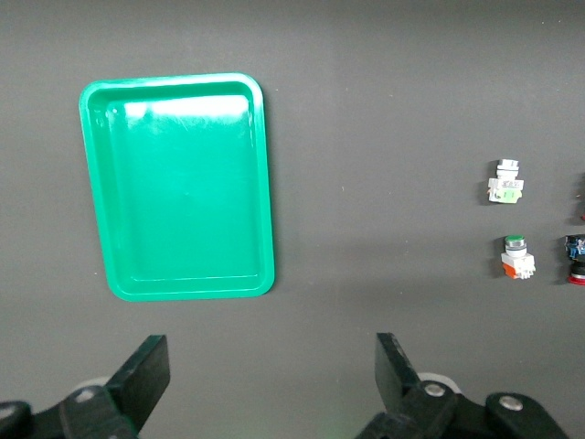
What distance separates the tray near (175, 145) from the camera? 21.1 inches
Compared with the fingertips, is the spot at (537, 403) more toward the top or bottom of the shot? bottom
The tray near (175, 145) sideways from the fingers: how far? left by 6.8 inches
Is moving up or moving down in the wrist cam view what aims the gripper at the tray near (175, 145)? up
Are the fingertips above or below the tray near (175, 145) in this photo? below
